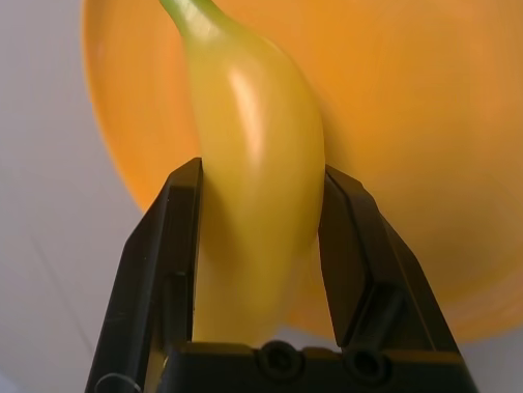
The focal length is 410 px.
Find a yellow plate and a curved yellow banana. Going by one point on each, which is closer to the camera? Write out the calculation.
Yellow plate: at (412, 11), depth ≈ 12.6 cm
Curved yellow banana: at (258, 116), depth ≈ 10.4 cm
Compare the depths: 10.4 < 12.6
Closer: curved yellow banana
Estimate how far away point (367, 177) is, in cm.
15.7
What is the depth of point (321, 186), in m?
0.114
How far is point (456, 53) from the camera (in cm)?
12.4
